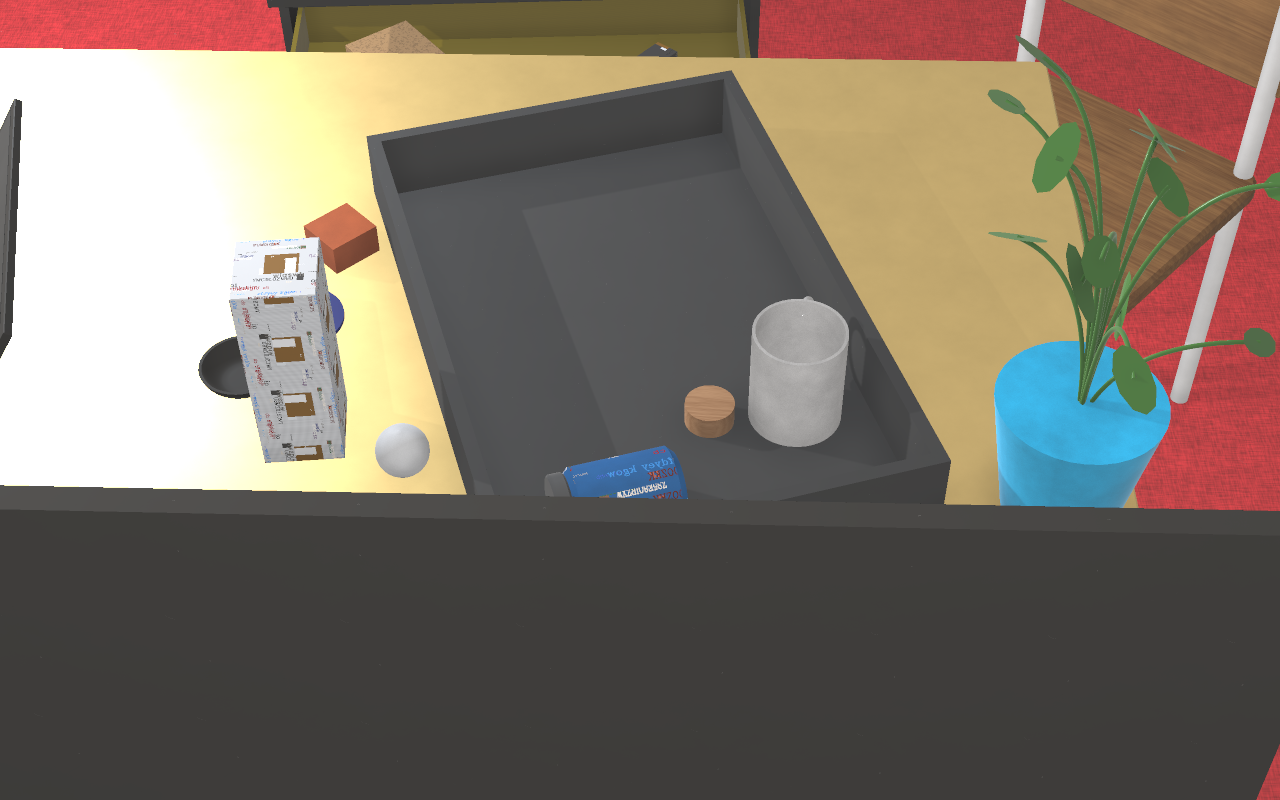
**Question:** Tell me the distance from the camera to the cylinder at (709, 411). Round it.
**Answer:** 6 feet

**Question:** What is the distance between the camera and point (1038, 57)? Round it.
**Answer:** 5 feet

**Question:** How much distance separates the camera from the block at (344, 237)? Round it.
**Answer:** 6 feet

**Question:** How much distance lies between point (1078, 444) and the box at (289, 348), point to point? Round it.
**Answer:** 2 feet

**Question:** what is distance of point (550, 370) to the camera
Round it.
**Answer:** 6 feet

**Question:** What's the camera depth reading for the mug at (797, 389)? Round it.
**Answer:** 5 feet

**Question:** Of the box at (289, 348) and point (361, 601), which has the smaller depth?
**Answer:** Point (361, 601)

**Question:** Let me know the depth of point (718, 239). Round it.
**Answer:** 6 feet

